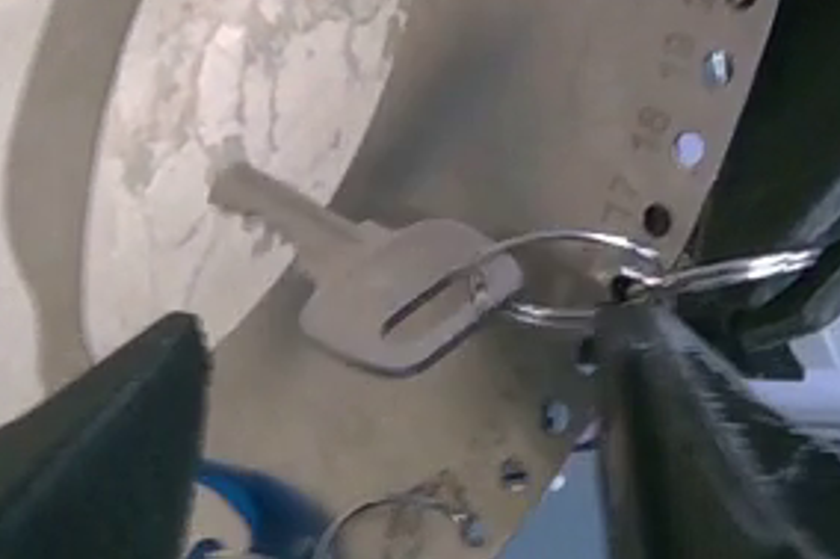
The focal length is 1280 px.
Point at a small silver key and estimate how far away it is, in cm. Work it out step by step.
Location: (374, 267)
Edge pixels: (335, 352), (370, 223)
Span in pixels = √((370 − 335)² + (352 − 223)²) = 134 px
True span ≈ 1.8 cm
Depth = focal length × true span ÷ span in pixels = 1280 × 1.8 ÷ 134 = 17.2 cm
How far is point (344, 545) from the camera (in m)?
0.17
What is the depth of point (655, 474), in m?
0.12
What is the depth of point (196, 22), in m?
0.42
